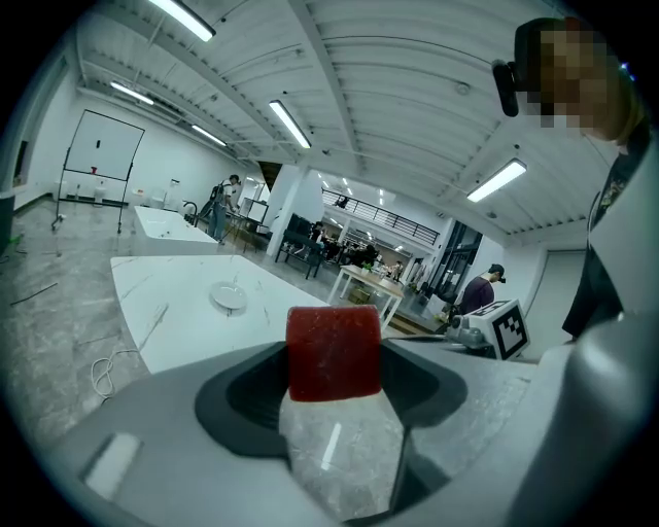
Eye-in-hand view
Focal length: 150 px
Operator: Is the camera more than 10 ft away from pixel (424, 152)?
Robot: No.
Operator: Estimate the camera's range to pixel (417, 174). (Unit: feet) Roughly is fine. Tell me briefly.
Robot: Its depth is about 9 ft.
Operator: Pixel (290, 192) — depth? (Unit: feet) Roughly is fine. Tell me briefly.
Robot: 13 ft, roughly.
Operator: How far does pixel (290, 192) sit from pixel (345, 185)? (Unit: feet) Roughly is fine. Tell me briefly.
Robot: Around 6 ft, point to point.
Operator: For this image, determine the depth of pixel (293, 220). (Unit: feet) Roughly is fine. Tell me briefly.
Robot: Pixel (293, 220) sits about 15 ft away.
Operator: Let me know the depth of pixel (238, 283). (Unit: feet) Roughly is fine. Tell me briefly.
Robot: 2 ft or so.
